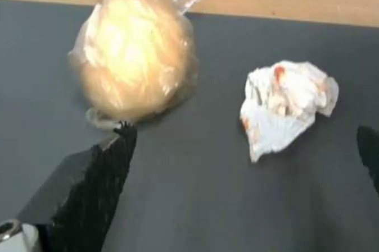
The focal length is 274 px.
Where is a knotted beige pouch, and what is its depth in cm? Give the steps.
Location: (135, 58)
Edge pixels: (77, 39), (196, 55)
Size in pixels = sqrt((196 - 77)**2 + (55 - 39)**2) = 120 px
Physical size ~ 8.2 cm
Depth = focal length * physical size / size in pixels = 274 * 8.2 / 120 = 18.7 cm
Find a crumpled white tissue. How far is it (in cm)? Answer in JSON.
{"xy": [286, 105], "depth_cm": 18.9}
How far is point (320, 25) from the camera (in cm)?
28.9
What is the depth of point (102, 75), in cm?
17.7
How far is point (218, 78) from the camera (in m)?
0.23
